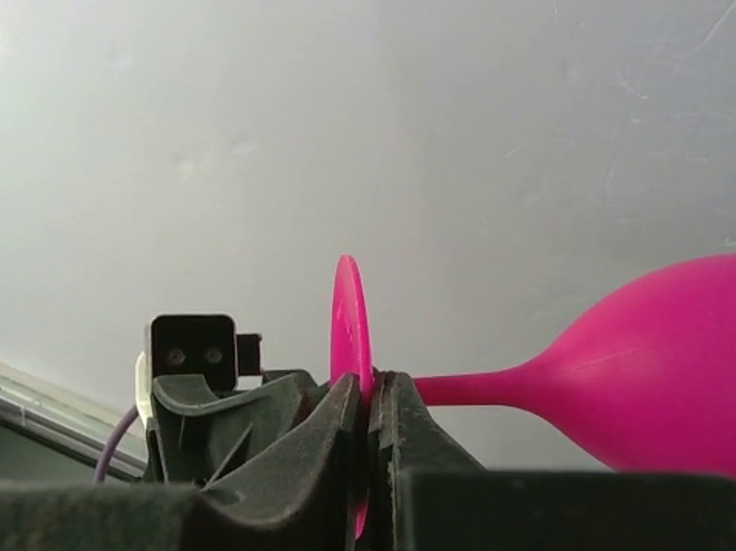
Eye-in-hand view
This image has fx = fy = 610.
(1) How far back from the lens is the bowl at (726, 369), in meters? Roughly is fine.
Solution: 0.15
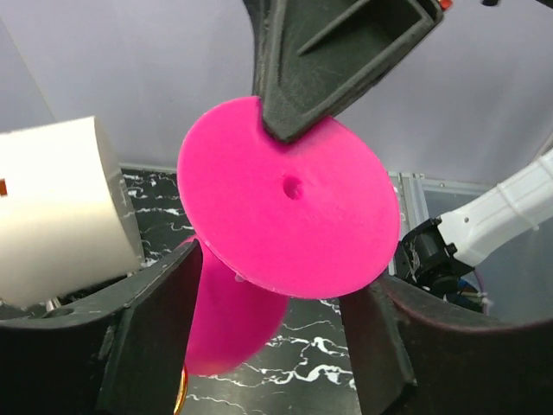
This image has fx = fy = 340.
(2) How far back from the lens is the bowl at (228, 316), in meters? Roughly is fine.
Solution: 0.17
